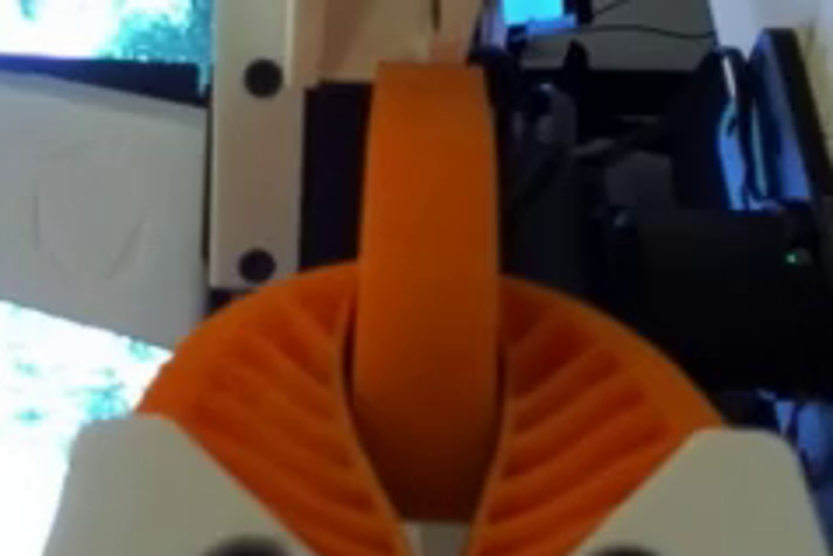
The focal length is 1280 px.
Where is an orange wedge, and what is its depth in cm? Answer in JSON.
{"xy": [421, 239], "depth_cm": 14.9}
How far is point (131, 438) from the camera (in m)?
0.129
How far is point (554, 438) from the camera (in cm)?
13.4
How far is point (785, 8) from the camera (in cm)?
47.5
